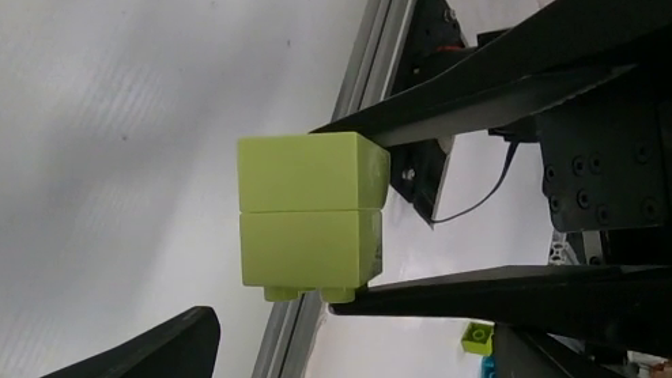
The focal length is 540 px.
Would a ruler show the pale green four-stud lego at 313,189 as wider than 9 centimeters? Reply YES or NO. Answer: NO.
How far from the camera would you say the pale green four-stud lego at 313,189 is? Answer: 134 millimeters.
